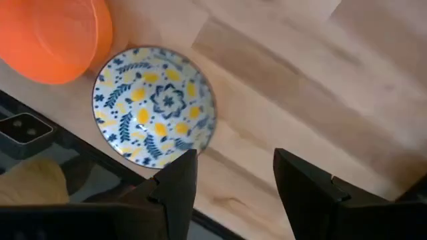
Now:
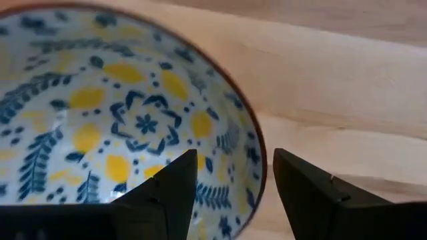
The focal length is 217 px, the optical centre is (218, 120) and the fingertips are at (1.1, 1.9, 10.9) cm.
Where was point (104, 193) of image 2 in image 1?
[131, 124]
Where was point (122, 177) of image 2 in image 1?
[143, 121]
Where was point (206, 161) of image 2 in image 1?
[188, 131]
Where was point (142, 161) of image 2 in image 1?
[156, 118]
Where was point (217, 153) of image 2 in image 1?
[195, 127]
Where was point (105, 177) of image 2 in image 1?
[136, 117]
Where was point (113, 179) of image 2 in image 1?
[138, 120]
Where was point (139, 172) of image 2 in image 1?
[152, 123]
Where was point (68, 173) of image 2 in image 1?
[122, 106]
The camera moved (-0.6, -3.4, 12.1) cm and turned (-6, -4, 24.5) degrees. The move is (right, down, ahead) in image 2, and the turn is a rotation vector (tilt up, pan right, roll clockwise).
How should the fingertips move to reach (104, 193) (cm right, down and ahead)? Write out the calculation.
In image 1: (131, 124)
Lens distortion: small
Corrected for the turn = (131, 124) rotated by (6, 4, -24.5) degrees = (153, 134)
Shift in y = 134 - 193 = -59 px
Pixels from centre = 134 - 120 = 14 px
Depth = (focal length * move down - pixels from centre * move ahead) / shift = (217 * (-3.4) - 14 * 12.1) / (-59) = (-737.8 - 169.4) / (-59) = -907.2 / (-59) = 15.4 cm
Right of the camera ~ -8.2 cm
Down from the camera ~ 5.3 cm
From the fingertips = (right, down, depth) - fingertips = (-8.2, 5.3, 15.4) - (1.1, 1.9, 10.9) = (-9.3, 3.4, 4.5) cm
Is that point where the fingertips would close? no
